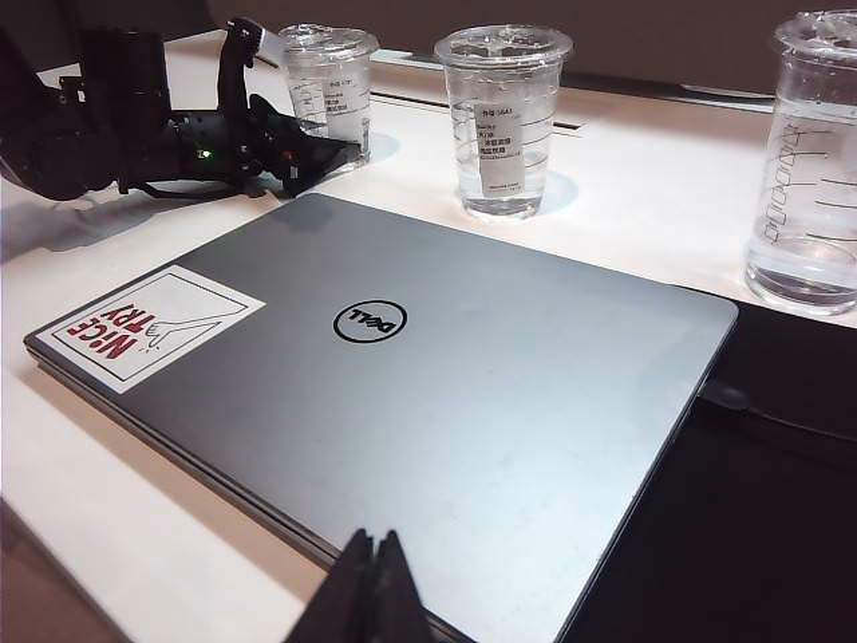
Which direction, left or right as seen by the camera, moves the laptop horizontally farther from the tall cup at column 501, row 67? Answer: left
After a vertical cut through the gripper's center, which piece, right or left, should I keep to get rid of the tall cup? Answer: left
